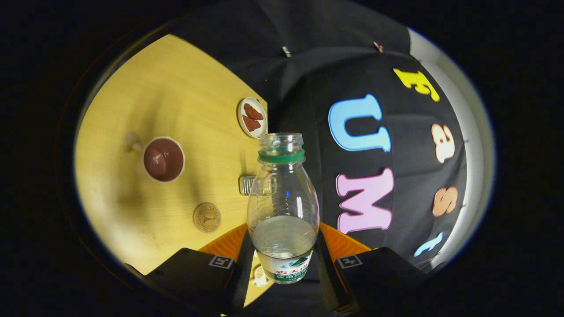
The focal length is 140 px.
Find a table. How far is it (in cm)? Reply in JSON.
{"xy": [176, 88], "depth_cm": 26.4}
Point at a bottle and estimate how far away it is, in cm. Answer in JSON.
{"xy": [283, 207], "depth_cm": 9.3}
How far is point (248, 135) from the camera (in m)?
0.596
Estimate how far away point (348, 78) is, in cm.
65.7
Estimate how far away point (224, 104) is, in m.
0.476
